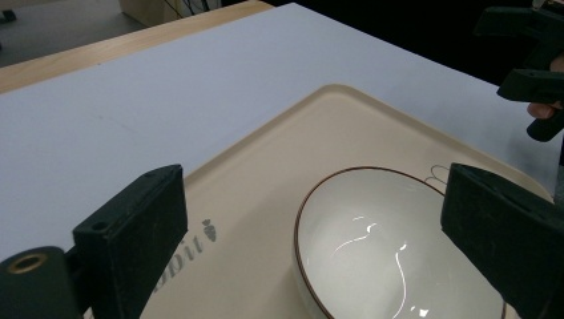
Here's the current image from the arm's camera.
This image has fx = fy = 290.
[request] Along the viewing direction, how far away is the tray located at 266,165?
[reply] Approx. 27.6 centimeters
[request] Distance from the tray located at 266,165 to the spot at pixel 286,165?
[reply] Approx. 1.9 centimeters
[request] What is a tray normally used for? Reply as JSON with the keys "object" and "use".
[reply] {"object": "tray", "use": "carrying or holding food and dishes"}
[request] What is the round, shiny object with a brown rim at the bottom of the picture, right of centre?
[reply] It is a white bowl.
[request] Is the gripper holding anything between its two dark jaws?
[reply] No, the jaws are open and not gripping anything.
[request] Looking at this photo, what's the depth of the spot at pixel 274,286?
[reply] Approx. 20.1 centimeters
